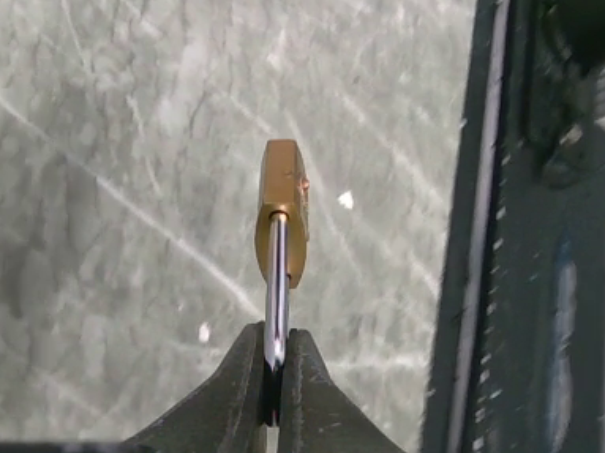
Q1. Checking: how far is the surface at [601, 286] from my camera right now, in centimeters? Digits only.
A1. 42.7

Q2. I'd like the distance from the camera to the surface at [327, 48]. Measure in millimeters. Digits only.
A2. 344

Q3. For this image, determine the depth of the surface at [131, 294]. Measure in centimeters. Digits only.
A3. 26.0

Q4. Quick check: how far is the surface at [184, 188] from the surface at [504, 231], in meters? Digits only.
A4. 0.211

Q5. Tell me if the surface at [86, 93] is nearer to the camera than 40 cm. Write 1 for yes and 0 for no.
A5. 1

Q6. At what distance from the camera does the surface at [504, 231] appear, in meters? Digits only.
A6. 0.389

